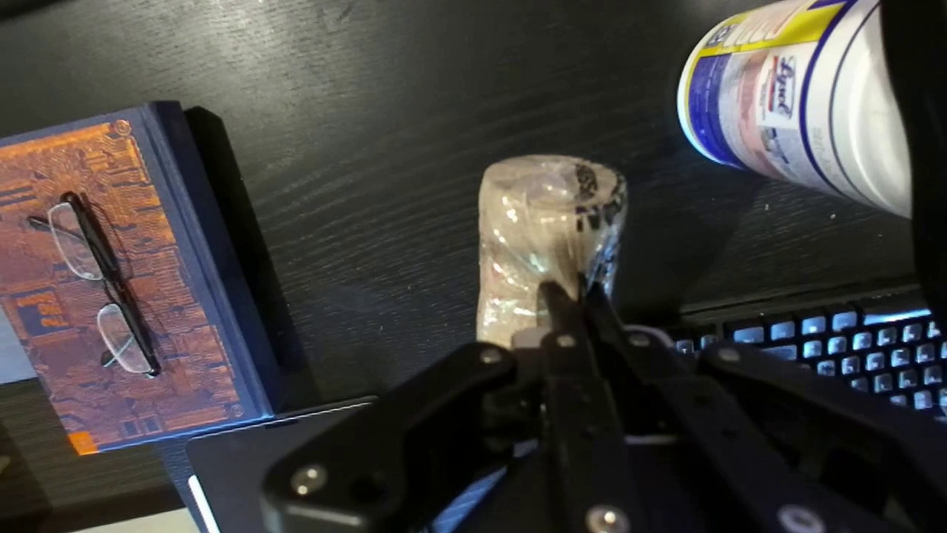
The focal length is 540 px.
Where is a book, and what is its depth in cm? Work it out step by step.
Pixel: (167, 289)
Endpoints: (61, 126), (175, 437)
Apparent span = sqrt((175 - 61)**2 + (437 - 126)**2) = 331 px
Real span ~ 22.9 cm
Depth = focal length * real span / apparent span = 540 * 22.9 / 331 = 37.4 cm
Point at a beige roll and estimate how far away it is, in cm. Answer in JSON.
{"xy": [543, 214], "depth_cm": 16.3}
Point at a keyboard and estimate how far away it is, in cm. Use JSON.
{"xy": [835, 348], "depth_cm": 41.7}
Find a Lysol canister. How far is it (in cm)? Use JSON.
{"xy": [792, 103], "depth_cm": 25.2}
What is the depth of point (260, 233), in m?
0.417
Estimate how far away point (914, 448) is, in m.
0.092
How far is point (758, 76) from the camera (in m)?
0.281
